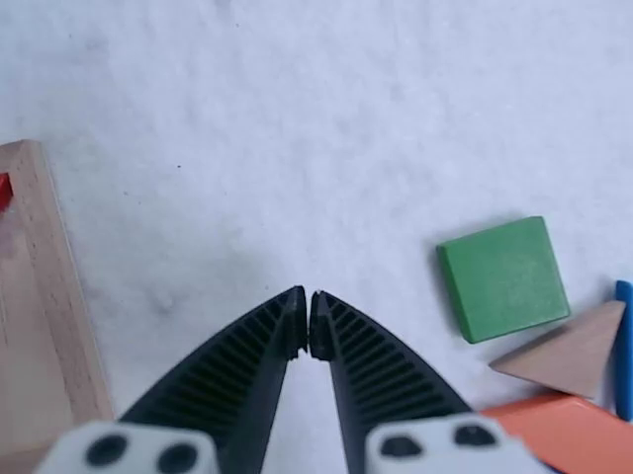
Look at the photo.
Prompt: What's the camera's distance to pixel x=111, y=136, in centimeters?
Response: I'd say 17 centimeters.

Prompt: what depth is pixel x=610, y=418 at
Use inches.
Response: 6 inches.

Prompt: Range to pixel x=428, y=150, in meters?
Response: Estimated at 0.17 meters.

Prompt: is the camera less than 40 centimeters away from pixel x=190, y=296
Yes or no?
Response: Yes

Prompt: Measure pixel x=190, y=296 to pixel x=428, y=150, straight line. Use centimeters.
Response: My estimate is 11 centimeters.

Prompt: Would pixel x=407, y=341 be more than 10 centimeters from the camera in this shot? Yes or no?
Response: Yes

